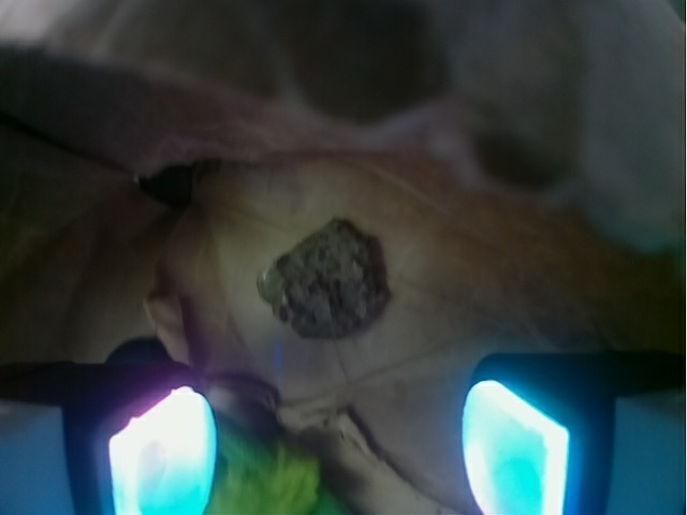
Looking at this photo, what's the depth of point x=348, y=402? Reply in plain English. Relative to the camera, point x=348, y=402 sits at a depth of 11.3cm.
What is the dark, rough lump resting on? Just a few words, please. A creased, brownish surface
What depth does the camera see point x=176, y=204 at? Reply in plain English. The camera depth at point x=176, y=204 is 11.8cm.
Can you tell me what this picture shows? A dim view past two brightly glowing gripper fingers shows a dark, rough lump on a creased brownish surface, with something bright green near the bottom.
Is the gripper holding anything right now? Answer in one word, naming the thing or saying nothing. Nothing
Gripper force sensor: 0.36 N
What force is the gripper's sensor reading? The gripper force sensor reads 0.36 N.
What's the distance from my viewpoint to the rock at x=327, y=279? Reply in plain English. Seen from the camera, the rock at x=327, y=279 lies at a depth of 10.1cm.
